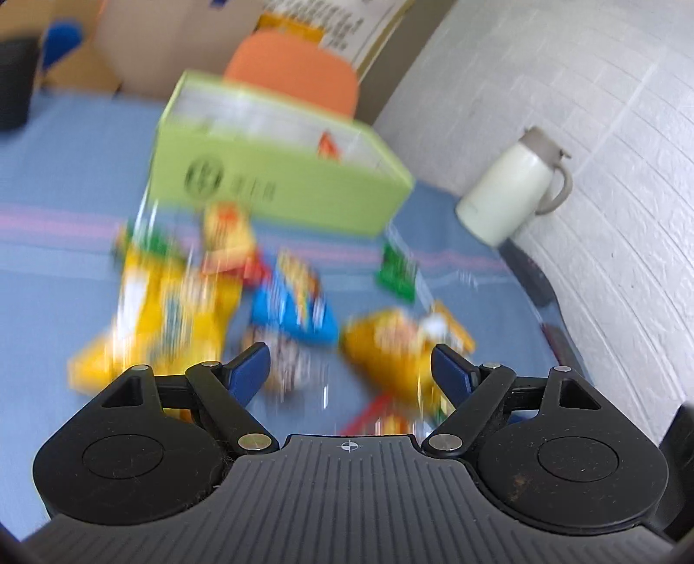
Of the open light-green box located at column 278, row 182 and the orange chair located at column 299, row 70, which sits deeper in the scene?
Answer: the orange chair
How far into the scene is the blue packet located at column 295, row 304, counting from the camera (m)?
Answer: The camera is 0.248m from the blue packet located at column 295, row 304.
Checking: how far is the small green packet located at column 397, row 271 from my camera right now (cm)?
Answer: That's 35.5cm.
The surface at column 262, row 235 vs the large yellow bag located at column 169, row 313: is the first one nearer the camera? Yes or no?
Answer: no
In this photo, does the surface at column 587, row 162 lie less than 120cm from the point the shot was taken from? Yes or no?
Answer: yes
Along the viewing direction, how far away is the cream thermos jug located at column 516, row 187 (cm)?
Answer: About 55.5cm.
